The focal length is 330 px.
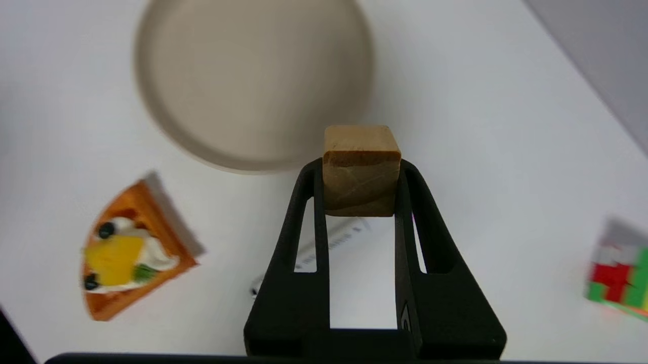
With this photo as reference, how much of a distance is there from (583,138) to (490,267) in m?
0.180

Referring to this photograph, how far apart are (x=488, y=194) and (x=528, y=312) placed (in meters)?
0.121

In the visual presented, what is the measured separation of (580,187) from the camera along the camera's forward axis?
0.347 meters

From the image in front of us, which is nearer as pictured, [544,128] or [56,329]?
[56,329]

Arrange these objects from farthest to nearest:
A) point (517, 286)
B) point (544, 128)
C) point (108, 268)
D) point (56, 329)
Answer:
point (544, 128), point (517, 286), point (56, 329), point (108, 268)

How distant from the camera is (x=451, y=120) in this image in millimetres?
342

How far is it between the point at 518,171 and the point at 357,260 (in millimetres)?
193

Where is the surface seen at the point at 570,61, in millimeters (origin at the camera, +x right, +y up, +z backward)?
(274, 140, -367)

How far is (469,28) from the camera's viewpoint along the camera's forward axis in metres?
0.360

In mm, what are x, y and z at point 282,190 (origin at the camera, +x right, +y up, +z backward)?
(-42, -4, -315)

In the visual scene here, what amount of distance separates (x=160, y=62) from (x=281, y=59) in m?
0.113

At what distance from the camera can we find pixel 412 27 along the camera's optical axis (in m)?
0.353

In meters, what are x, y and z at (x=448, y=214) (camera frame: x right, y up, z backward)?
(0.121, -0.028, -0.328)

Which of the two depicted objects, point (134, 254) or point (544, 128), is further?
point (544, 128)

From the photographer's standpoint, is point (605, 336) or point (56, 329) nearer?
point (56, 329)

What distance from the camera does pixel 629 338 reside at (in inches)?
12.95

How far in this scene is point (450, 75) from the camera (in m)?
0.350

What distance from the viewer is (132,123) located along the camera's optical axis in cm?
31.0

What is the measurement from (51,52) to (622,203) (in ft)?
1.960

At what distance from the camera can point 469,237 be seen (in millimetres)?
327

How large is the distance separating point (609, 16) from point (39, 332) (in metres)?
0.665

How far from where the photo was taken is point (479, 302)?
0.076m

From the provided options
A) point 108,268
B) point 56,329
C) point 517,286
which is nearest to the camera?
point 108,268
